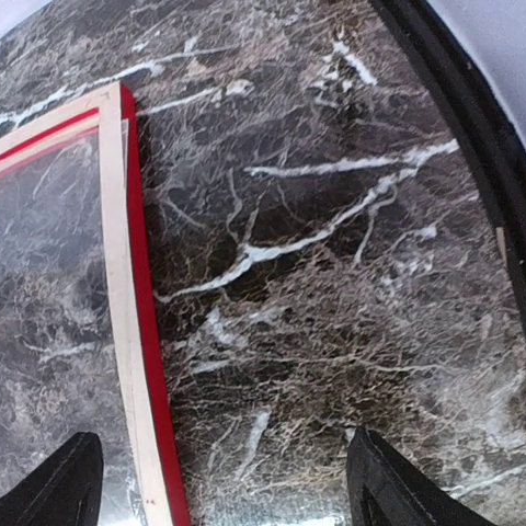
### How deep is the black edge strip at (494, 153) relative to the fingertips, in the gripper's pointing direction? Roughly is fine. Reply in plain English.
The black edge strip at (494, 153) lies ahead of the gripper tips, along the gripper axis, by 0.12m.

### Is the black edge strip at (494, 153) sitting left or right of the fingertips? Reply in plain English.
In the photo, the black edge strip at (494, 153) is found to the right of the gripper.

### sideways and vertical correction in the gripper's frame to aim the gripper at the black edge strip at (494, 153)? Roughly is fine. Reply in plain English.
To line the gripper up with the black edge strip at (494, 153) in its own frame, it should move 0.15m to the right and 0.07m up.

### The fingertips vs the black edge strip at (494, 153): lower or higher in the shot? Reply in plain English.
In the shot, the fingertips appear lower than the black edge strip at (494, 153).

